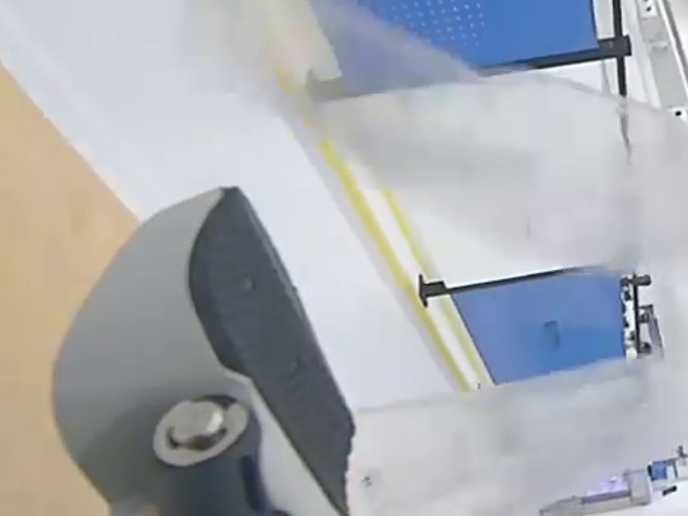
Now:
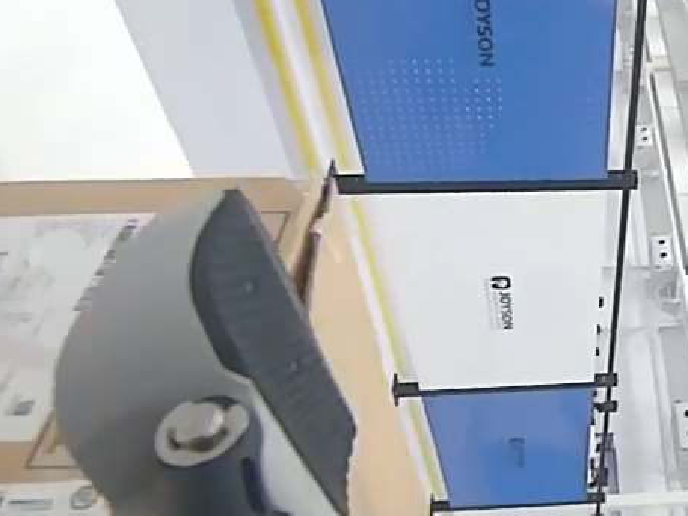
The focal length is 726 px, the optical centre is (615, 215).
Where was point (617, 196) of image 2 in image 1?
[612, 66]
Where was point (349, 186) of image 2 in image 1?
[329, 92]
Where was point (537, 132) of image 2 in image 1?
[517, 7]
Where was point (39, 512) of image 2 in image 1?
out of view
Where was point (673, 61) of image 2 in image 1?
out of view
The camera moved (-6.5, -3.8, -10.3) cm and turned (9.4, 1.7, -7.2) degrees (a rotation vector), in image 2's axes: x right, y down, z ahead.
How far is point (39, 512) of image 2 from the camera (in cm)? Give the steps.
Match in image 1: out of view, so can't triangulate
Estimated depth: about 18.9 cm
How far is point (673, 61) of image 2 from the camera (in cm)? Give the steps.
Match in image 1: out of view, so can't triangulate
Estimated depth: about 876.1 cm
